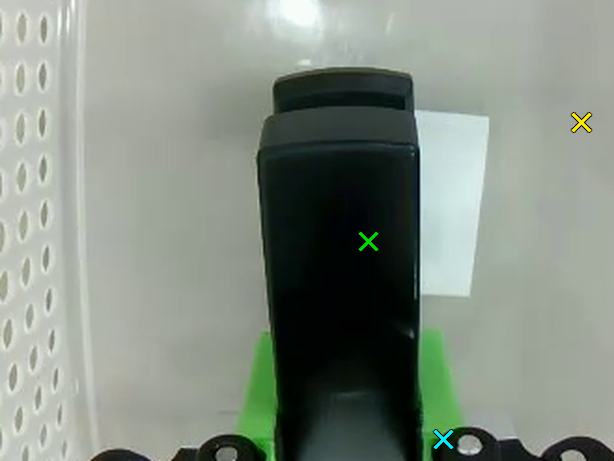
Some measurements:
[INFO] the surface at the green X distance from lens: 108mm
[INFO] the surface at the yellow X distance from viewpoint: 173mm
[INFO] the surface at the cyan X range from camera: 109mm
